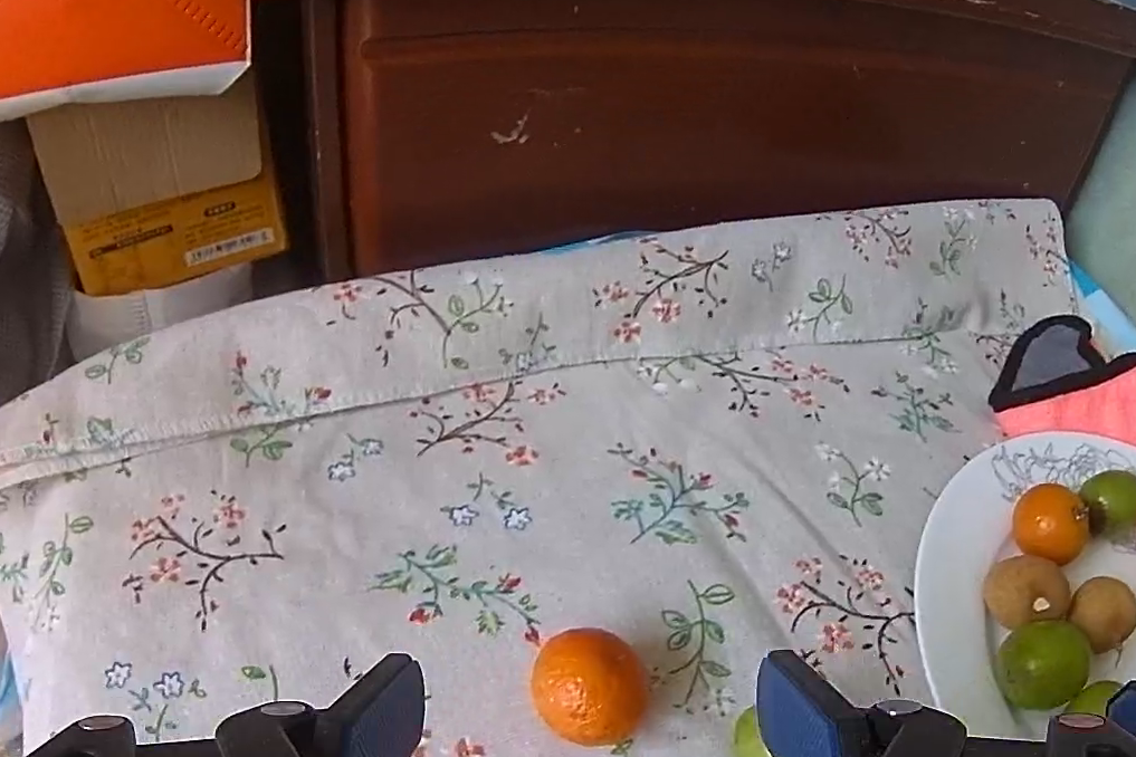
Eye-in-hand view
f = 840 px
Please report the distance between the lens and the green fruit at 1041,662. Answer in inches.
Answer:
Roughly 9.1 in
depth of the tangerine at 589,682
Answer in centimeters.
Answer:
Roughly 21.5 cm
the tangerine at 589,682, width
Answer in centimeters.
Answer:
Roughly 3.2 cm
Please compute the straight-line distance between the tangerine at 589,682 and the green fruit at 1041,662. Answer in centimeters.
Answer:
Roughly 14.3 cm
